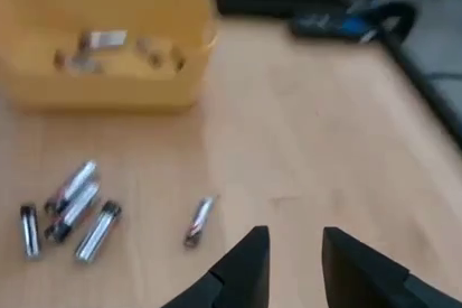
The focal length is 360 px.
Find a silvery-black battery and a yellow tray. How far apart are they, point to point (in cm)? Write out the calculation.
Silvery-black battery: pixel (56, 232), depth: about 25.6 cm
Yellow tray: pixel (41, 7), depth: about 37.2 cm
Offset across the image: about 23.2 cm
Depth offset = 37.2 - 25.6 = 11.6 cm
Distance = sqrt(offset across the image^2 + depth offset^2) = sqrt(23.2^2 + 11.6^2) = 25.9 cm
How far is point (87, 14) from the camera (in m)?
0.39
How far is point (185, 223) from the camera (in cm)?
29.3
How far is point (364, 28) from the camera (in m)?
0.54
